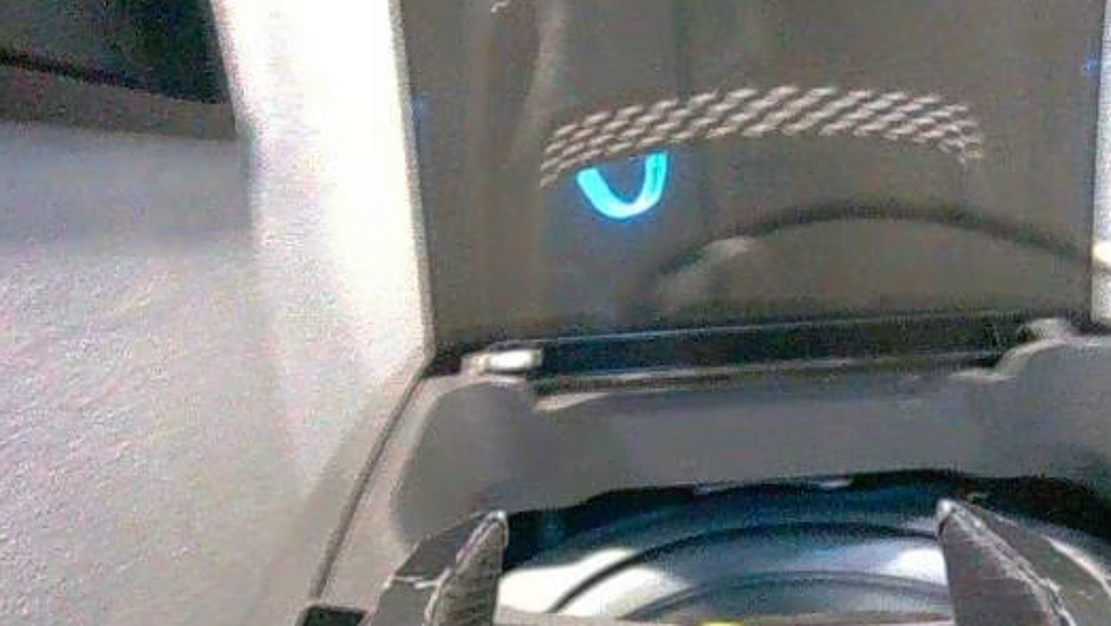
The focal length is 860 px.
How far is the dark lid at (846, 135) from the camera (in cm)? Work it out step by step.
Actual size: about 40.4 cm
Opposite edges: (416, 135), (1095, 135)
Apparent size = 1095 - 416 = 679 px
Distance = focal length * actual size / apparent size = 860 * 40.4 / 679 = 51.2 cm
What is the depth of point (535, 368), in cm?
52.2
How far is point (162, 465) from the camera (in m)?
0.500
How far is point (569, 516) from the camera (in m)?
0.533
